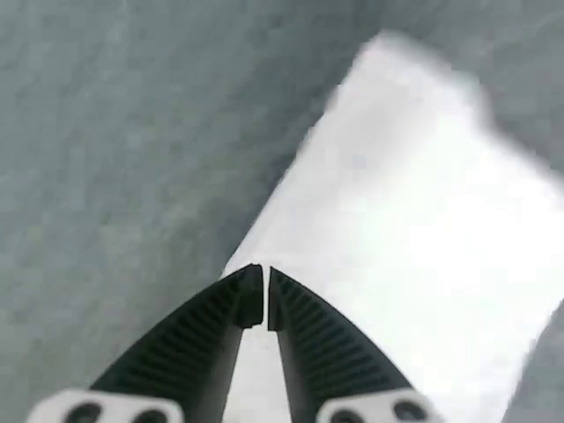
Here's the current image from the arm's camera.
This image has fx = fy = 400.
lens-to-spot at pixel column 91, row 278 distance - 18 centimetres
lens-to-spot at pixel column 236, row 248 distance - 18 centimetres
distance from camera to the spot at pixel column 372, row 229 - 18 centimetres
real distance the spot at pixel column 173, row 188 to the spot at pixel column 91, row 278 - 5 centimetres
